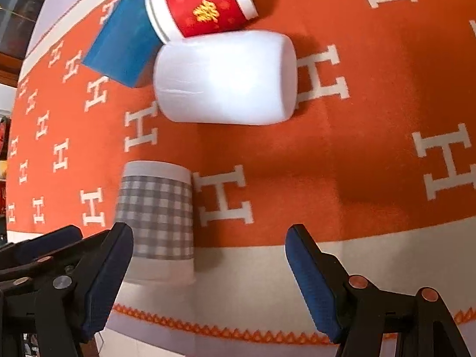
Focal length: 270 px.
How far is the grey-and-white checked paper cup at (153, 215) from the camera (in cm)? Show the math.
True size ≈ 9.2 cm
Opposite edges: (153, 160), (154, 283)
Size in pixels = √((154 − 153)² + (283 − 160)²) = 123 px
Depth = focal length × true size / size in pixels = 270 × 9.2 / 123 = 20.2 cm
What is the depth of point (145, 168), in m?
0.20
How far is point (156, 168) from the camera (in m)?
0.20
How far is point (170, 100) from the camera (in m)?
0.19
